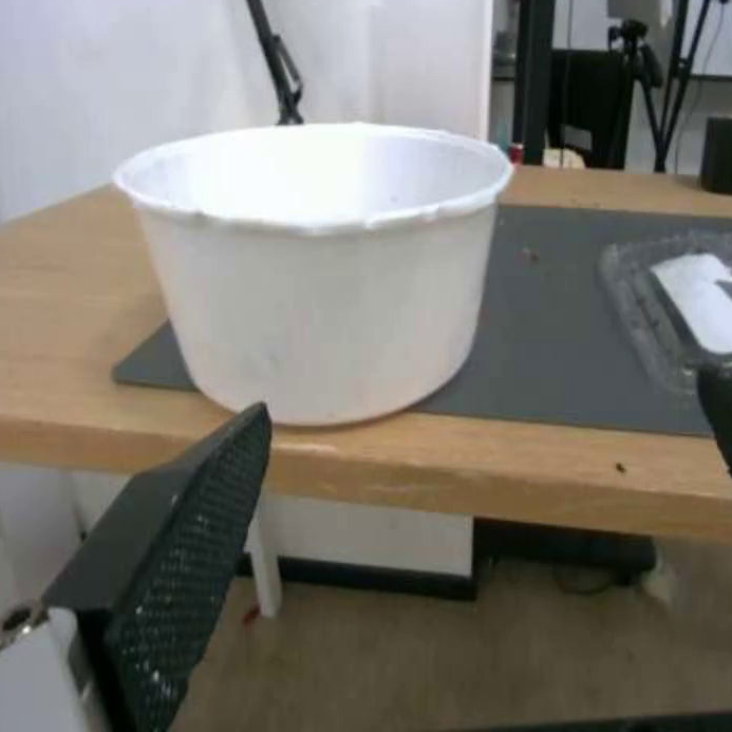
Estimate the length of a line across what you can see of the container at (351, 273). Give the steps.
Actual span ≈ 16.7 cm
Opposite edges: (158, 278), (485, 270)
Span in the image = sqrt((485 - 158)^2 + (278 - 270)^2) = 327 px
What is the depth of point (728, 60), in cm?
246.8
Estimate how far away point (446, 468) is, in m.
0.248
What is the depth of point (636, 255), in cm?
45.6
